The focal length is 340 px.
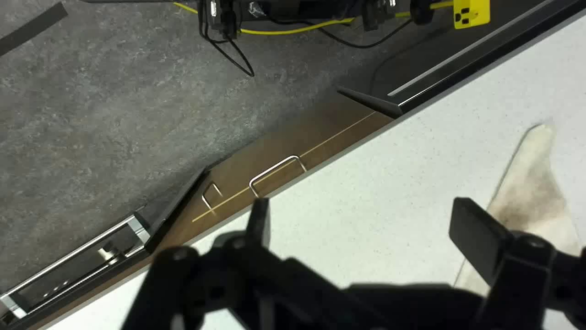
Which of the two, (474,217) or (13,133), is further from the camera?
(13,133)

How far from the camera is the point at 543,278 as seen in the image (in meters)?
0.090

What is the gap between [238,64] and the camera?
1353 millimetres

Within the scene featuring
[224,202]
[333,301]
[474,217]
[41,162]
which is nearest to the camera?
[333,301]

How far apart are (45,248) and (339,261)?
5.354 feet

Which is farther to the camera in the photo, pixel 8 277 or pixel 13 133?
pixel 8 277

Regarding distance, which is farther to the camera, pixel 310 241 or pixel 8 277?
pixel 8 277

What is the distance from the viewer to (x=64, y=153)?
57.16 inches

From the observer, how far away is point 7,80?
136.2cm

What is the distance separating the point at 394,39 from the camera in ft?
4.376

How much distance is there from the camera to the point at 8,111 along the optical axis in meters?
1.396

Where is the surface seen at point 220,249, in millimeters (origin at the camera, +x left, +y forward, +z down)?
(25, 115, 29)

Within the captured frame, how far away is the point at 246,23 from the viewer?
4.286 ft

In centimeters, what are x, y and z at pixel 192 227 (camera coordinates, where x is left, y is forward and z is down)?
(20.3, 66.4, 12.2)

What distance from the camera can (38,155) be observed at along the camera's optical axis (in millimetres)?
1452

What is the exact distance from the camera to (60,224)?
1.547 meters

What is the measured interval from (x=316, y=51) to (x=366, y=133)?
0.898m

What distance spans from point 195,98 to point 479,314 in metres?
1.422

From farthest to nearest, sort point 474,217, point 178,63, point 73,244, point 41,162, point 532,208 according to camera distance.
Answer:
point 73,244 > point 41,162 > point 178,63 > point 532,208 > point 474,217

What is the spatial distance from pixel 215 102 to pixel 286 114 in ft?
0.984

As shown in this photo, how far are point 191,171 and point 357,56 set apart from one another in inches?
33.66

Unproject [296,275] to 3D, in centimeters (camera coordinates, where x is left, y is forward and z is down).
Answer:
(-0.1, 9.2, 3.0)

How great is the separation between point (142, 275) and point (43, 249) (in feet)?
4.623
